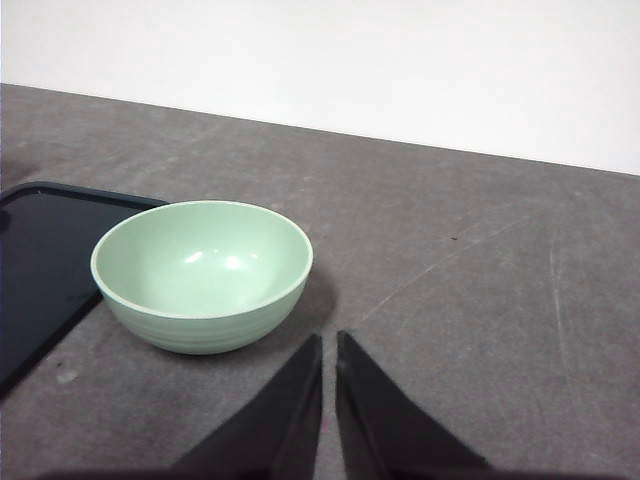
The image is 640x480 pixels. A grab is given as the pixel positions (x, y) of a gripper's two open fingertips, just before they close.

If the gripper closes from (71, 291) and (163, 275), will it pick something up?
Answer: Yes

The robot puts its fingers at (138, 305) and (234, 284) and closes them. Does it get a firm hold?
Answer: No

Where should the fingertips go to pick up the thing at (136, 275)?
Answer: [[59, 308], [173, 287]]

